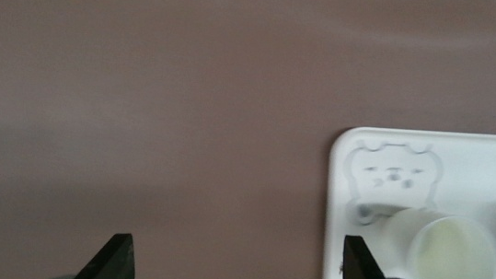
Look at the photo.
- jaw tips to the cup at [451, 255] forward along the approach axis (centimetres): 15
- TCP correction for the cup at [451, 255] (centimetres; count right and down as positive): 18, 8
